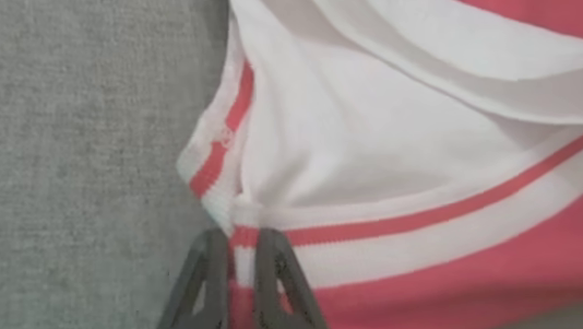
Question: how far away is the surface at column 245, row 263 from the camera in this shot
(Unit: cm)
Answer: 10 cm

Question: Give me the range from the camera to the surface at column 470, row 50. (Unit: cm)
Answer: 15 cm

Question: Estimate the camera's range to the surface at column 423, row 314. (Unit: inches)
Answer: 5 in

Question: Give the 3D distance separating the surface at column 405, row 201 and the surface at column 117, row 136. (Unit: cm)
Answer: 7 cm

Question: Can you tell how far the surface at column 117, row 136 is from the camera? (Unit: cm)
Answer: 13 cm

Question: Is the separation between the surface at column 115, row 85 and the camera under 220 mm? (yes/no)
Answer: yes

